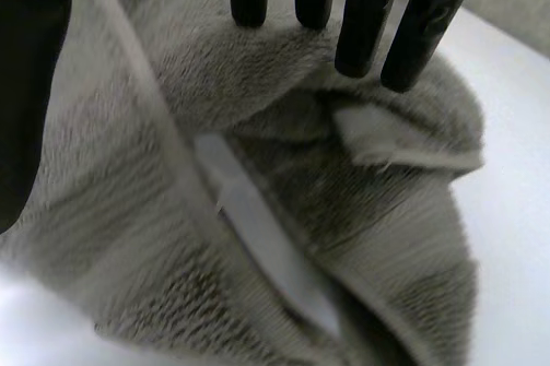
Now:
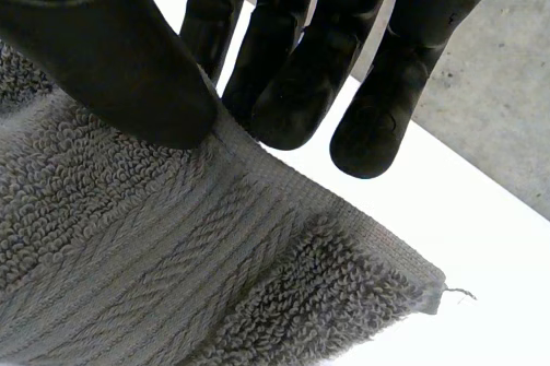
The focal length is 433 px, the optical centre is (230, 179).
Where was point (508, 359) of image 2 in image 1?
out of view
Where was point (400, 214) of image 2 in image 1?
out of view
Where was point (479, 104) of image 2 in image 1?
out of view
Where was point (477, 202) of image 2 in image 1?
out of view
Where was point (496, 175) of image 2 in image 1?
out of view
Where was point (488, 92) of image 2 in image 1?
out of view
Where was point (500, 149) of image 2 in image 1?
out of view
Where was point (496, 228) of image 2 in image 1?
out of view
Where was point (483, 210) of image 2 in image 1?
out of view
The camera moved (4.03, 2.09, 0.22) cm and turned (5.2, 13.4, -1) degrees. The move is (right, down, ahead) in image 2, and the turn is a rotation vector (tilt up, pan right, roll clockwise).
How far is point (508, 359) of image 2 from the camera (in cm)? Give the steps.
In image 1: out of view, so can't triangulate
Depth ≈ 37.6 cm
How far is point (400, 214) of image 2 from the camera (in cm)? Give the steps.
In image 1: out of view, so can't triangulate
Depth ≈ 45.5 cm
